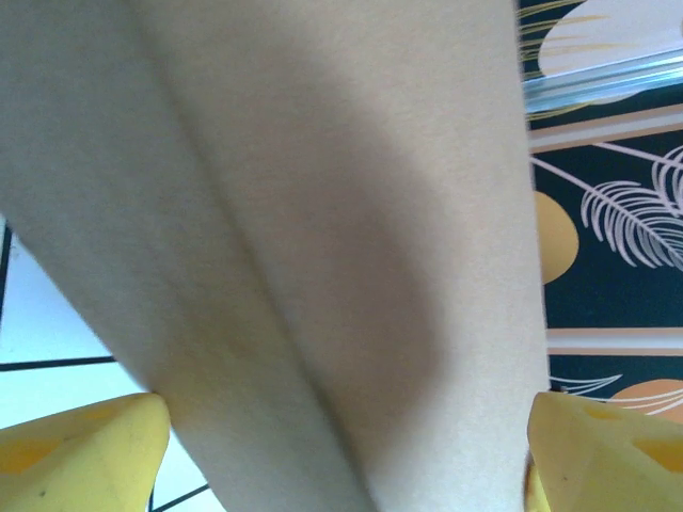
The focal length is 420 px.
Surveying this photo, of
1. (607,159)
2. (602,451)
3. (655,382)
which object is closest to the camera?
(602,451)

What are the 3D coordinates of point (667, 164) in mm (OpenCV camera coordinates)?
(519, -148, 661)

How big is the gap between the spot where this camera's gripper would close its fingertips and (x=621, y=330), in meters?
0.716

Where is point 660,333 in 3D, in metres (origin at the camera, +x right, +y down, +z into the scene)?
(0.485, 0.113, 0.632)

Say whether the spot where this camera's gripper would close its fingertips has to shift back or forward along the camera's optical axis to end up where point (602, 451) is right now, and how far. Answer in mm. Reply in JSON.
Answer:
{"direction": "back", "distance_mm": 24}

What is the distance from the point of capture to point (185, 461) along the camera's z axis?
29.8 cm

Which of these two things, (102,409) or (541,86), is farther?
(541,86)

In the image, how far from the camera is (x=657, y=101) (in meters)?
0.677

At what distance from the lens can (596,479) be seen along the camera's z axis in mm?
71

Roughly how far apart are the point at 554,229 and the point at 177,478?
67.3 centimetres

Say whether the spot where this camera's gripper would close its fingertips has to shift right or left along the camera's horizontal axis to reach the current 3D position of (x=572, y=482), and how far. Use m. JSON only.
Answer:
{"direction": "right", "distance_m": 0.042}

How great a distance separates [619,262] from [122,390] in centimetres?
71.7

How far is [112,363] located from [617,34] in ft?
2.510

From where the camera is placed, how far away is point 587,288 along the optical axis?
68.4cm

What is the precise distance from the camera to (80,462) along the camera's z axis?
65 millimetres

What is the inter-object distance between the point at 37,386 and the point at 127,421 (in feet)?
0.591

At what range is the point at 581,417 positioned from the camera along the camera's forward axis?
0.254ft

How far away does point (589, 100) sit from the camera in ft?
2.357

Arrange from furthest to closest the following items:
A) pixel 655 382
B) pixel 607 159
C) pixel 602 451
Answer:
pixel 607 159 > pixel 655 382 > pixel 602 451

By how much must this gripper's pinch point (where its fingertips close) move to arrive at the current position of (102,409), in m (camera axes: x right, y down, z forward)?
(-0.048, -0.005, -0.012)

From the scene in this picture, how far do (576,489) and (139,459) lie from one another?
0.084 metres

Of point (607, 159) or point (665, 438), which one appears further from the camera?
point (607, 159)

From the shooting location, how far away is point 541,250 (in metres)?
0.720

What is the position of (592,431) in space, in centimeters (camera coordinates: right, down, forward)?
(4.4, 3.0, 7.2)

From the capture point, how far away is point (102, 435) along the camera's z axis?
72mm

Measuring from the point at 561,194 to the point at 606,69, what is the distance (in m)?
0.211

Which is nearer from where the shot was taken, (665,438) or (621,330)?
(665,438)
